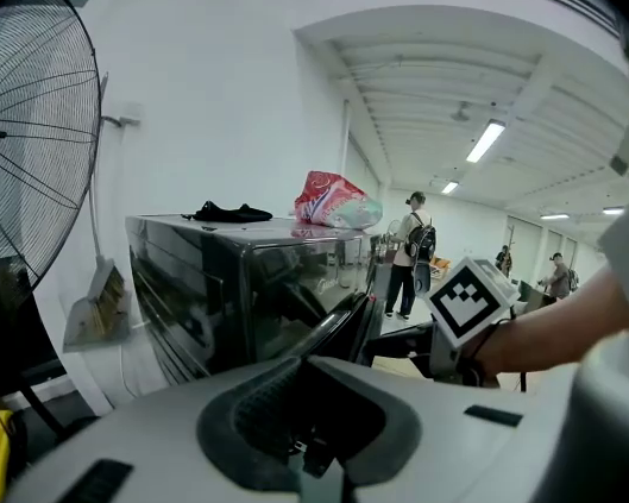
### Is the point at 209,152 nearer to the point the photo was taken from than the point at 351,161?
Yes

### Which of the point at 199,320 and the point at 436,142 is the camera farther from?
The point at 436,142

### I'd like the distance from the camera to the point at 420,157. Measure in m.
3.41 m

